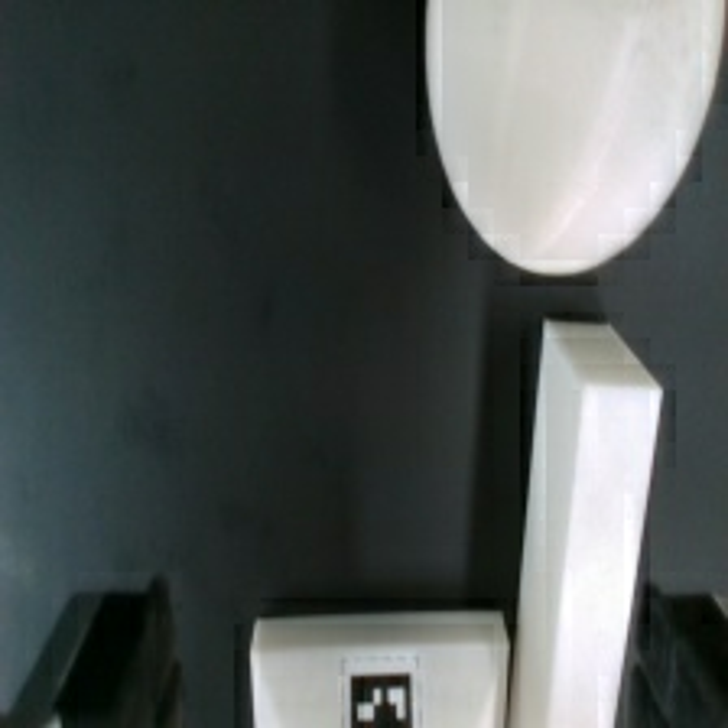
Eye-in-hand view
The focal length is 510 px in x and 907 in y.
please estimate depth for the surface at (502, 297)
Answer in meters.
It's 0.158 m away.
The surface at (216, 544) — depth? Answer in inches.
About 6.8 in from the camera.
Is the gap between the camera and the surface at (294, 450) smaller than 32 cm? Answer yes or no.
yes
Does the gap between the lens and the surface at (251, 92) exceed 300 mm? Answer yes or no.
no
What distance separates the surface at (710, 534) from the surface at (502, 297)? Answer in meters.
Looks like 0.090 m.
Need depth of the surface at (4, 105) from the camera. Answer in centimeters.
It's about 14.5 cm away.
